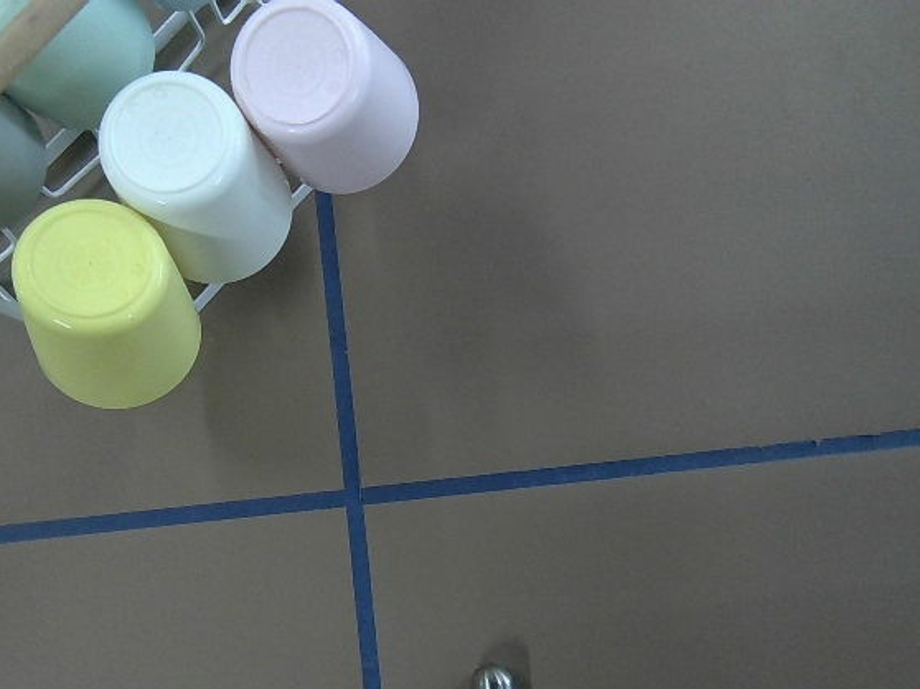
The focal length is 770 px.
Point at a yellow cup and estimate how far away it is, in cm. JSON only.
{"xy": [101, 289], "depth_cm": 29.1}
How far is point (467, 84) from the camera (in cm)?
45.8
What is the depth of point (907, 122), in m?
0.453
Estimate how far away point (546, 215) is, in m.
0.450
